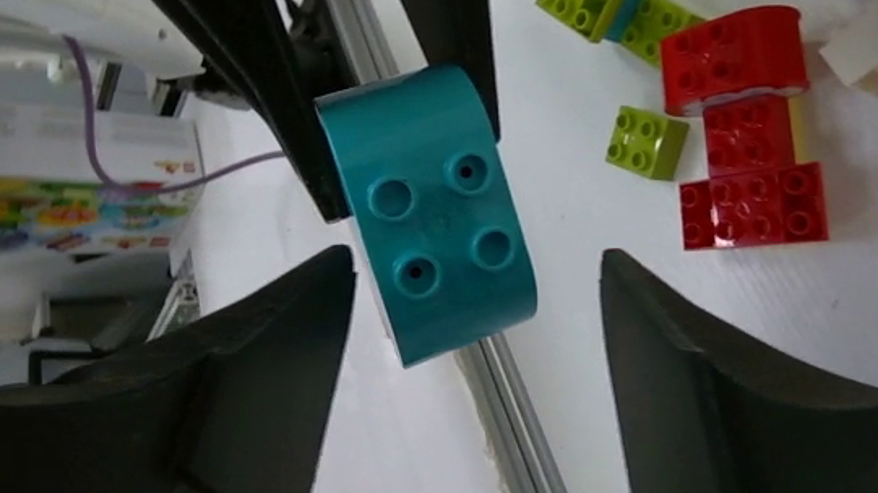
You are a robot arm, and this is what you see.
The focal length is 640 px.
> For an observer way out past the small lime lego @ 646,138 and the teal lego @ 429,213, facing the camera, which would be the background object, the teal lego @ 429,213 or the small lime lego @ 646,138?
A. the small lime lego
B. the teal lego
B
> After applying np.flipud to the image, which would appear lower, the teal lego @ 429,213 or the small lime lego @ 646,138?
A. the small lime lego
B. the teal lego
A
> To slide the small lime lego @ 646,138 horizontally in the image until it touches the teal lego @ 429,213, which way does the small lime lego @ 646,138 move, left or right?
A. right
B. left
B
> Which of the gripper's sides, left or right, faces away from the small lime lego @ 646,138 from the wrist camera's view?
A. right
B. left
B
